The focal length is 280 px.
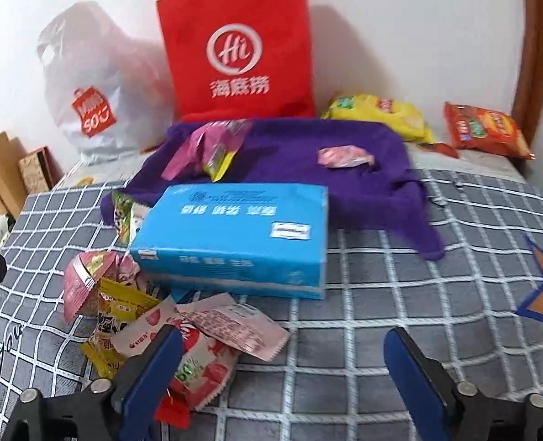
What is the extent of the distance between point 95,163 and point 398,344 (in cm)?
59.7

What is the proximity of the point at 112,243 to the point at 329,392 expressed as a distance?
0.28 meters

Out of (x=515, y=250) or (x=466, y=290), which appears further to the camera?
(x=515, y=250)

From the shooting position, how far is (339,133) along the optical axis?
40.6 cm

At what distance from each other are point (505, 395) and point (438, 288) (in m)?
0.11

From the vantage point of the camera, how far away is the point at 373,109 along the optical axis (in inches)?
16.73

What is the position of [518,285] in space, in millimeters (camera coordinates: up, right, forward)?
(-55, 242, 192)

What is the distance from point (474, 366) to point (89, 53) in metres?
0.62

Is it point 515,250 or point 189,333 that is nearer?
point 189,333

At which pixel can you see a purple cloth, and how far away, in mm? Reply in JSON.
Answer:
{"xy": [300, 157], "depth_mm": 382}

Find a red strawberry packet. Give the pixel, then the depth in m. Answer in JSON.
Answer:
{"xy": [204, 363], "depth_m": 0.156}

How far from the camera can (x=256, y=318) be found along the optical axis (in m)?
0.19

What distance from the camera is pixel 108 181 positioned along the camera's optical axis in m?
0.41

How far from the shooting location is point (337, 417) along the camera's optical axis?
14.2cm

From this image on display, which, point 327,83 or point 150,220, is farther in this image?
point 327,83

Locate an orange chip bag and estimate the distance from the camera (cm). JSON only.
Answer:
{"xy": [485, 130], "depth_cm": 39.1}

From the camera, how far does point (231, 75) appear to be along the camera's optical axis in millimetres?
403

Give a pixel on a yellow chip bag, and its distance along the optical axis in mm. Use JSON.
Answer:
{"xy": [378, 116], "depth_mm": 416}

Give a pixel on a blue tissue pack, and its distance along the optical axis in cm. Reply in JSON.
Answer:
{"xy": [232, 239], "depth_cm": 19.9}

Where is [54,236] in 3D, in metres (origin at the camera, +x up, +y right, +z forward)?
(-0.012, -0.324, 0.327)

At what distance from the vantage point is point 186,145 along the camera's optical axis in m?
0.36

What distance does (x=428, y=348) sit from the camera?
0.17 meters
